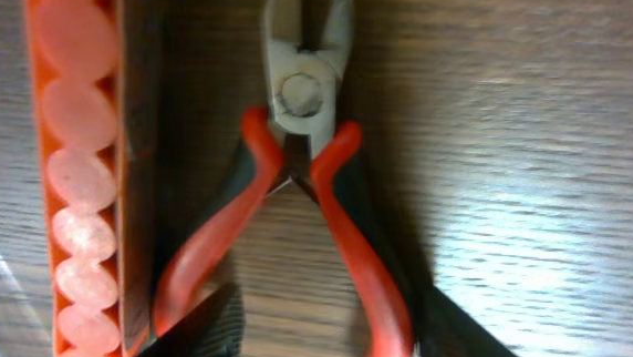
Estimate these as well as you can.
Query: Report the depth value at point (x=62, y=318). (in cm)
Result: Approximately 8.2 centimetres.
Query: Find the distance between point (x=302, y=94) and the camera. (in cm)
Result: It's 6.8 centimetres away.
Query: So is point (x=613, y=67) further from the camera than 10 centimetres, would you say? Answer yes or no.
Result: No
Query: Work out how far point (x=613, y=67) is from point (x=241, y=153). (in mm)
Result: Roughly 76 millimetres.
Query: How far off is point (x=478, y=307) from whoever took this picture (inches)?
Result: Estimated at 3.8 inches.
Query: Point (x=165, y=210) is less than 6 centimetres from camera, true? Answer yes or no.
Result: No
